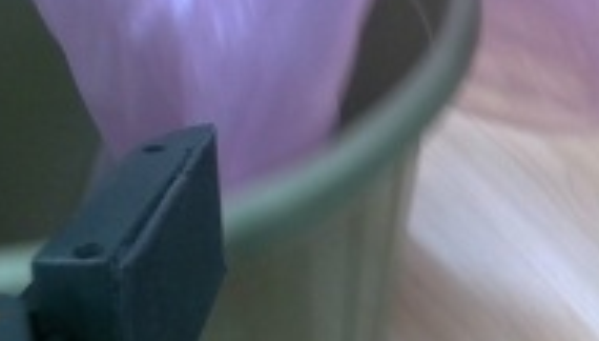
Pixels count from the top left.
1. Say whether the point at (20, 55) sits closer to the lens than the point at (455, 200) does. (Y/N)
Y
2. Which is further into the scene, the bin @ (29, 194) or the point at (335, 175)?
the bin @ (29, 194)
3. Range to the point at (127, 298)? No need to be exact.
about 69 mm
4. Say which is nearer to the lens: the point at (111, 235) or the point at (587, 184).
the point at (111, 235)
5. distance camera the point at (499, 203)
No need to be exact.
about 382 mm
